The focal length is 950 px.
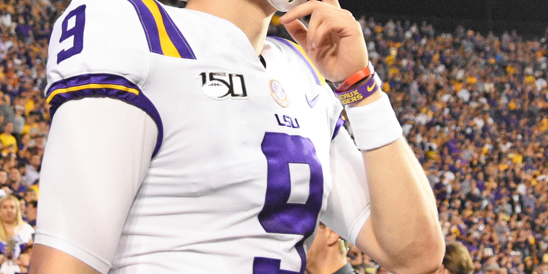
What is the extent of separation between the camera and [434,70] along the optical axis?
22.9 metres

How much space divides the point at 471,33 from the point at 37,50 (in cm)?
1278

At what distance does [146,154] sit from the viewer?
1.68 meters

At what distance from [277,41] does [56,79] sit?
2.23ft

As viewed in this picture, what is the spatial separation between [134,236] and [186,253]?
10 centimetres

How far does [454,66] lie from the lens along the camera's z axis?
23.4 meters

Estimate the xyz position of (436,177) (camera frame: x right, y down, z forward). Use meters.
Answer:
(3.09, 0.76, 17.87)

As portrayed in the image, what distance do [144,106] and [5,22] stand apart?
1571 cm

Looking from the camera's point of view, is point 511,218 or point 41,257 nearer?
point 41,257

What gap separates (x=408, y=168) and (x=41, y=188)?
0.76 m

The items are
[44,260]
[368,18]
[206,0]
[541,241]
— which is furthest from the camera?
[368,18]

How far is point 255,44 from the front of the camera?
203 centimetres

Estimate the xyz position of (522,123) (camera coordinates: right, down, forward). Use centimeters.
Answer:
(560, -29, 2113)

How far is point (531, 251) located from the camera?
51.0ft

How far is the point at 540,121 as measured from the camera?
21210mm

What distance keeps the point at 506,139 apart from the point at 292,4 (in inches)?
750

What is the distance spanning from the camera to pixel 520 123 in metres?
21.2

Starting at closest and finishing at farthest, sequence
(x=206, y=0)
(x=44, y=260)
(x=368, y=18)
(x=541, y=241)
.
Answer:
(x=44, y=260) < (x=206, y=0) < (x=541, y=241) < (x=368, y=18)

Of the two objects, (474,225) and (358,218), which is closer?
(358,218)

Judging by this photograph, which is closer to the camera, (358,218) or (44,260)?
(44,260)

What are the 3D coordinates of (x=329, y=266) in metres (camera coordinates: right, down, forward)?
(0.25, 0.59, 4.31)

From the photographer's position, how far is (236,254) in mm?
1710

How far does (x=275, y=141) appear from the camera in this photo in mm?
1808
